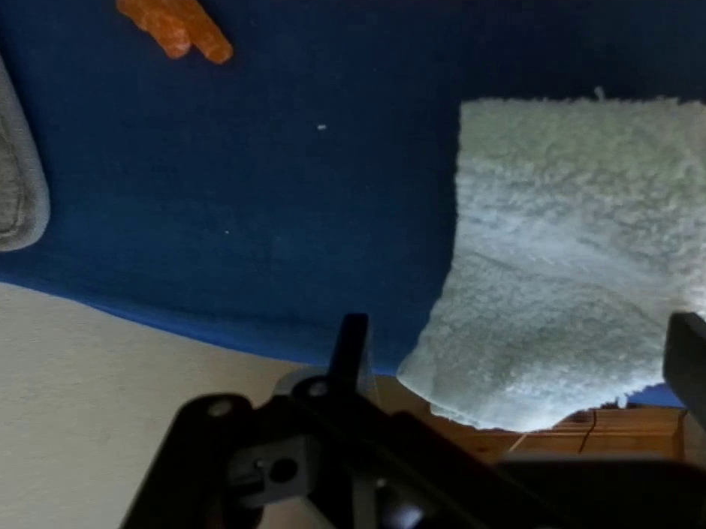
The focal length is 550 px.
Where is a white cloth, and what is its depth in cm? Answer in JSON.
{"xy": [624, 221], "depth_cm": 15.0}
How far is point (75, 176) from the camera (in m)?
0.231
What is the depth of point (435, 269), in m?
0.214
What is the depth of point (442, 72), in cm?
17.9
